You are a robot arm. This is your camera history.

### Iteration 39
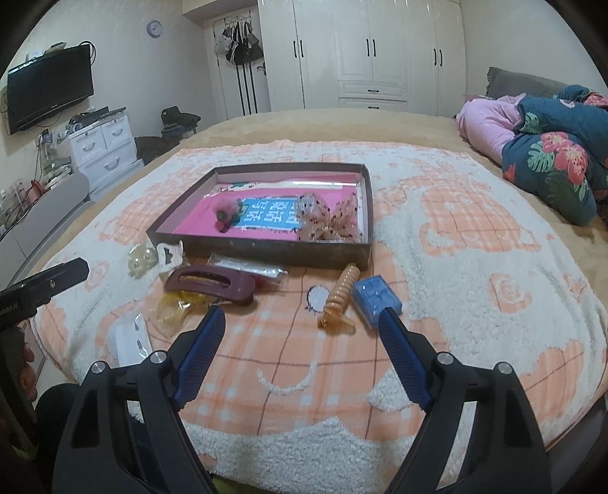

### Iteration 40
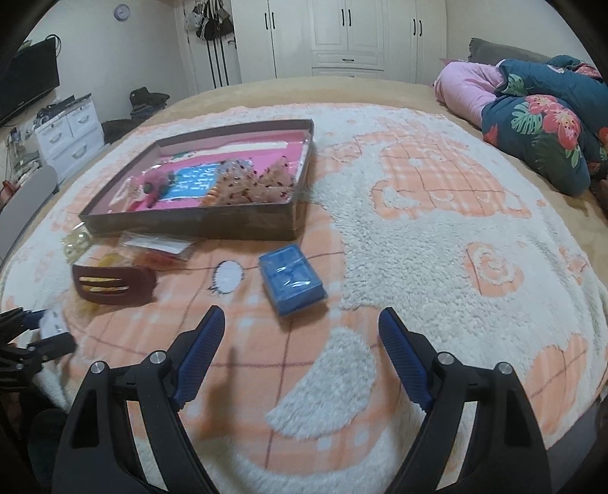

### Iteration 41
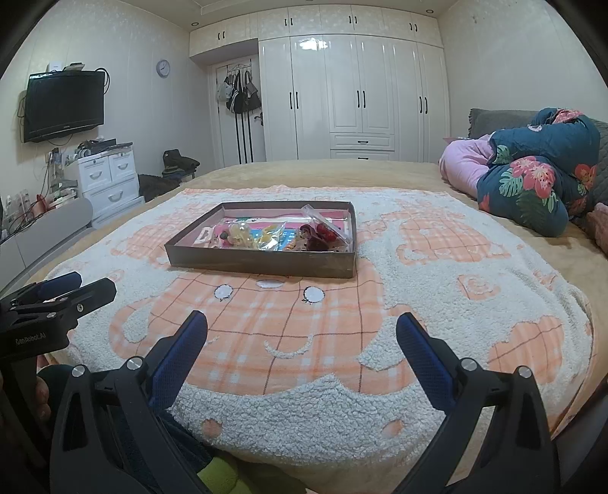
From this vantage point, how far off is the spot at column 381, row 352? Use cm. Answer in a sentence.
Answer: The camera sees the spot at column 381, row 352 at a depth of 18.6 centimetres.
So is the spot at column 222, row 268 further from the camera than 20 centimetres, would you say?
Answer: Yes.
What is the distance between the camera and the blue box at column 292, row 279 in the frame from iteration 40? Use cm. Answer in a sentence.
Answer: The estimated depth of the blue box at column 292, row 279 in the frame from iteration 40 from the camera is 13.8 centimetres.
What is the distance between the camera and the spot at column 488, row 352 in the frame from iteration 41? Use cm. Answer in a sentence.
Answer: The depth of the spot at column 488, row 352 in the frame from iteration 41 is 15.5 centimetres.
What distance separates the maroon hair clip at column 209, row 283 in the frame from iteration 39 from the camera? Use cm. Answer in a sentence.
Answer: Looking through the camera, the maroon hair clip at column 209, row 283 in the frame from iteration 39 is about 21.9 centimetres away.
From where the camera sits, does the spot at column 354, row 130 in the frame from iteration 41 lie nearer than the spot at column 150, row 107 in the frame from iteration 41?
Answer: No.
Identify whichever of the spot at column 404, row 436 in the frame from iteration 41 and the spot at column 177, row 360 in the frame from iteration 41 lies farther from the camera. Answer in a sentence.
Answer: Checking the spot at column 404, row 436 in the frame from iteration 41 against the spot at column 177, row 360 in the frame from iteration 41, the farther from the camera turns out to be the spot at column 404, row 436 in the frame from iteration 41.
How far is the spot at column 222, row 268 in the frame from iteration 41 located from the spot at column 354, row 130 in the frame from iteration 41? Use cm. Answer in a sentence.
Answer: The segment joining the spot at column 222, row 268 in the frame from iteration 41 and the spot at column 354, row 130 in the frame from iteration 41 has a length of 268.8 centimetres.
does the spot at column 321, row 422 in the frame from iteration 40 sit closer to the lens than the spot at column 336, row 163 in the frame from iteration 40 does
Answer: Yes.
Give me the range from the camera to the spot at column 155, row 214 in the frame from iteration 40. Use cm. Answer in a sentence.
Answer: The spot at column 155, row 214 in the frame from iteration 40 sits 18.6 centimetres from the camera.
